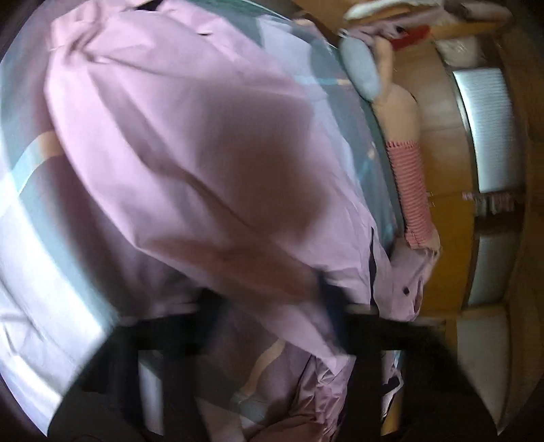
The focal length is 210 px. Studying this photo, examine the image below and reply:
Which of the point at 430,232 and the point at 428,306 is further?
the point at 428,306

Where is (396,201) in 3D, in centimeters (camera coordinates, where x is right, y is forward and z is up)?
(57.9, 84.9, 7.1)

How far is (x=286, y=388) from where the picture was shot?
0.570 ft

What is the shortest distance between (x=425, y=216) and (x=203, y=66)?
119.5 cm

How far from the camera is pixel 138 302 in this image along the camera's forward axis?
3.68 inches

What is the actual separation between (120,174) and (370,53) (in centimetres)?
85.8

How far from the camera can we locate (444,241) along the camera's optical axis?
1.049 meters

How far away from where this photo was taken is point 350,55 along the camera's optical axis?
532 mm

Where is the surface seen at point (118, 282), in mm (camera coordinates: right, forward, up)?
(-84, 88, -36)

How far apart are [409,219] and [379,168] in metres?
0.495

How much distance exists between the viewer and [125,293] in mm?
89

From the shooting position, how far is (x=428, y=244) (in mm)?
921

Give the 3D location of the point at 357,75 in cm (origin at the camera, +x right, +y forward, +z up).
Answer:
(30.2, 57.2, 49.9)

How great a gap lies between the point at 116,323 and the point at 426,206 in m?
1.274

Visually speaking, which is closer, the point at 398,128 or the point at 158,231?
the point at 158,231

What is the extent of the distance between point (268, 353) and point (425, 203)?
3.776 ft

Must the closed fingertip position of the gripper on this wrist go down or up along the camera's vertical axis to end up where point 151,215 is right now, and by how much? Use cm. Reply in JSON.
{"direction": "up", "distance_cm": 3.6}

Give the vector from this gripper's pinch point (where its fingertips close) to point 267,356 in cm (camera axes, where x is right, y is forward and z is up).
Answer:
(-0.4, 3.2, -9.4)

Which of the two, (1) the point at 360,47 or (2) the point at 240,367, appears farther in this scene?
(1) the point at 360,47

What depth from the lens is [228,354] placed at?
0.441 ft

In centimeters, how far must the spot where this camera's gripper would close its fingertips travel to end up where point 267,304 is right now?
2.2

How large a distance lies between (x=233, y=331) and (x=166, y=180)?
0.388ft

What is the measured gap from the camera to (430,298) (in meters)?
1.244

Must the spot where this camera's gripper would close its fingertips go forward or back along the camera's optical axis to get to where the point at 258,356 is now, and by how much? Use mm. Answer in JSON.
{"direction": "forward", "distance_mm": 24}

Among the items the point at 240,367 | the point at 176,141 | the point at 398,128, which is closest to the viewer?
the point at 176,141

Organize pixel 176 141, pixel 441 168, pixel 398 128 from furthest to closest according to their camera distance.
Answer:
1. pixel 441 168
2. pixel 398 128
3. pixel 176 141

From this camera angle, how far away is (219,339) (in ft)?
0.433
